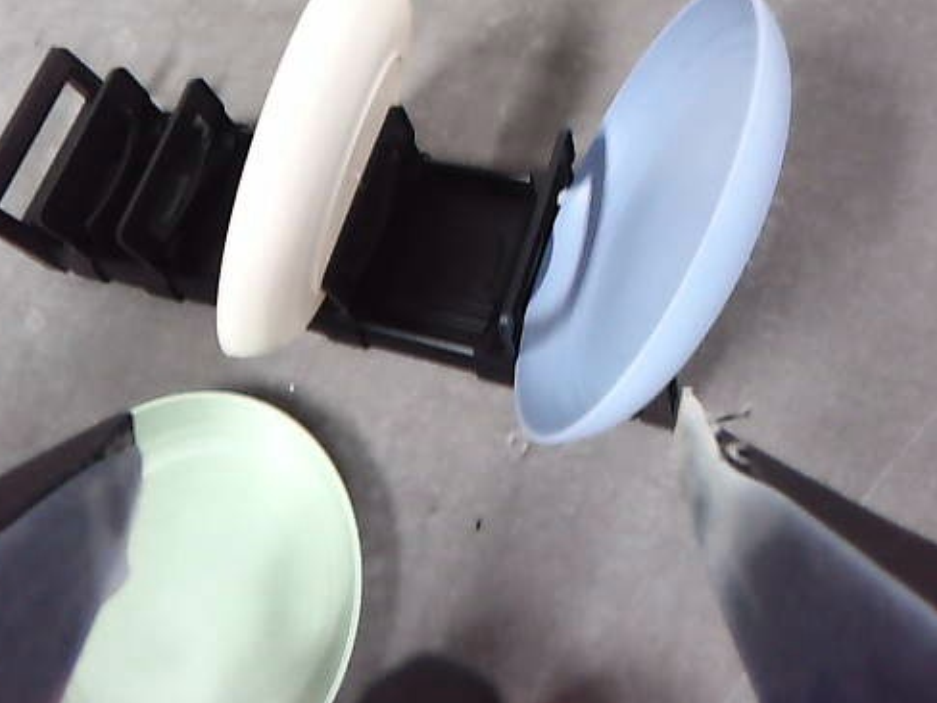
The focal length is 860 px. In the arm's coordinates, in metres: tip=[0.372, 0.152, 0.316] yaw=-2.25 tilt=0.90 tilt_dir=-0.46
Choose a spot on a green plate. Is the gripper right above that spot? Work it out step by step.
Green plate: pixel (229, 627)
Going straight down, the gripper lands at: (585, 642)
Error right in the image ≈ -0.173 m
Error up in the image ≈ 0.011 m
Image right, in the arm's axes = (cos(yaw), sin(yaw)) = (cos(-2.25), sin(-2.25)) = (-0.628, -0.778)
Image up, in the arm's axes = (-sin(yaw), cos(yaw)) = (0.778, -0.628)
Move = error right × image right + error up × image up = -0.173 × (-0.628, -0.778) + 0.011 × (0.778, -0.628) = (0.117, 0.128) m
New position = tip + move = (0.372, 0.152) + (0.117, 0.128) = (0.489, 0.280) m
Length of the move = √(0.117² + 0.128²) = 0.173 m
Lined up (within 0.02 m)? 0.173 ≥ 0.02, so no
